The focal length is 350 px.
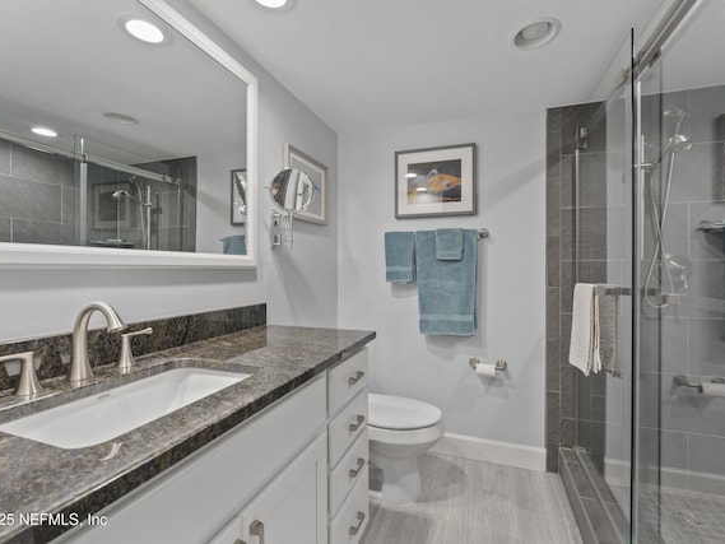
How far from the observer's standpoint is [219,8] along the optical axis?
130cm

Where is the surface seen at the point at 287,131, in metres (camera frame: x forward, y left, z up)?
(1.86, 0.40, 0.75)

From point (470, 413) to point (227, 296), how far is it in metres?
1.63

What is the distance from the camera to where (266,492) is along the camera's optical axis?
2.61 feet

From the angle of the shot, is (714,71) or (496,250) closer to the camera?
(714,71)

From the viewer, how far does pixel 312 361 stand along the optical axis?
3.38ft

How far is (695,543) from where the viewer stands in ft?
3.77

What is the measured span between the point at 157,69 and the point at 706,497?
241 cm

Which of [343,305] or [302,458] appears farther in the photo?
[343,305]

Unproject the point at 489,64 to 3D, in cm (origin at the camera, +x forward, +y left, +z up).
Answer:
(161, -61, 98)

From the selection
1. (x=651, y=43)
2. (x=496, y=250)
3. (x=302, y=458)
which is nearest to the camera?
(x=302, y=458)

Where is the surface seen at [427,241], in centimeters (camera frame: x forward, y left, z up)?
(217, -42, 19)

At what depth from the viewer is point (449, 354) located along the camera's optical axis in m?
2.20

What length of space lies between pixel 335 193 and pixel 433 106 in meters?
0.84

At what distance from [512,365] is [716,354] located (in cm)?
103

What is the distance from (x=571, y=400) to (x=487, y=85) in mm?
1818

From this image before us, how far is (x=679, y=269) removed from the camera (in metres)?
1.25

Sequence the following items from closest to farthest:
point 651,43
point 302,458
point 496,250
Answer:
point 302,458 → point 651,43 → point 496,250

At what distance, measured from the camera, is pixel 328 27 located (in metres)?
1.39

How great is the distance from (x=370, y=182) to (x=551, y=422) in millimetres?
1873

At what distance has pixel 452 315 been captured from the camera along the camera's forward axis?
2104 millimetres

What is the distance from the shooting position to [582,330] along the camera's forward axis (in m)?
1.65

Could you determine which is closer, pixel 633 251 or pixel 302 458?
pixel 302 458
